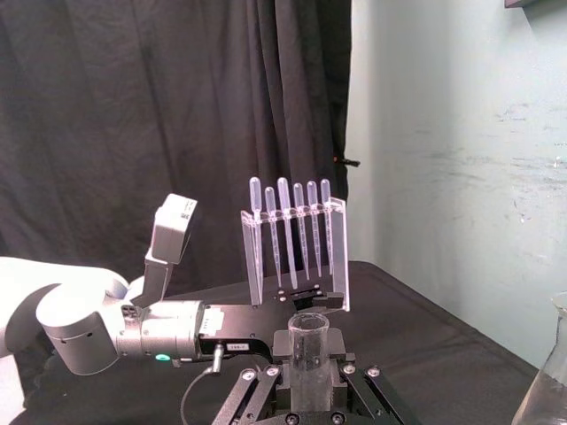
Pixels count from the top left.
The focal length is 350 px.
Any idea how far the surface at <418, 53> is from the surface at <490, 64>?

24.8 cm

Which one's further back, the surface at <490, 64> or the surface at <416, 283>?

the surface at <416, 283>

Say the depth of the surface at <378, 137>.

119.6 cm

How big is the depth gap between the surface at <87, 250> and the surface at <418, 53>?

28.6 cm

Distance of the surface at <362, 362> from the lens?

46.3 cm

